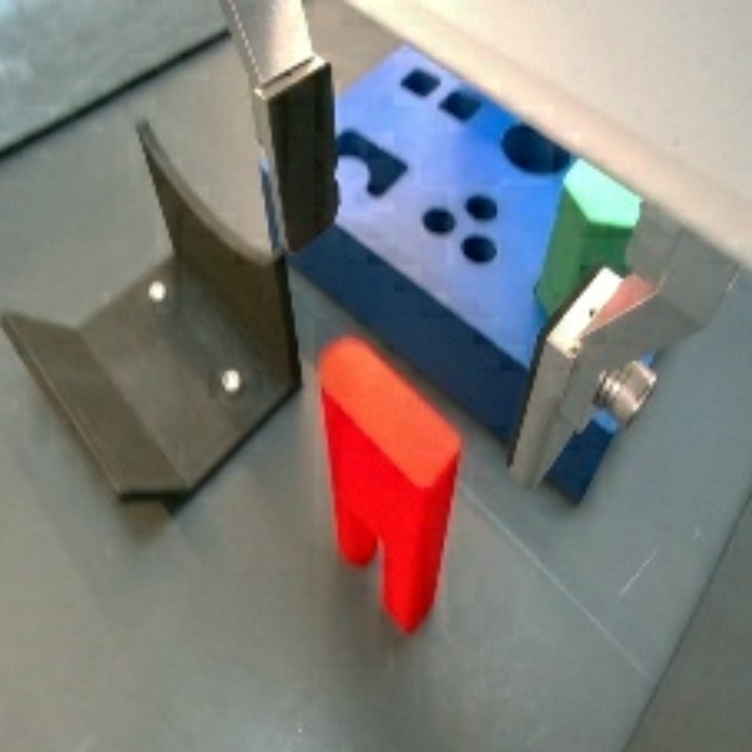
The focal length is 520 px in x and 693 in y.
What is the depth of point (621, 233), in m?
0.211
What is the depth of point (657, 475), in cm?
27.4
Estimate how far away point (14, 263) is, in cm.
34.0
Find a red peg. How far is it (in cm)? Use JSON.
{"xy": [392, 458], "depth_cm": 15.9}
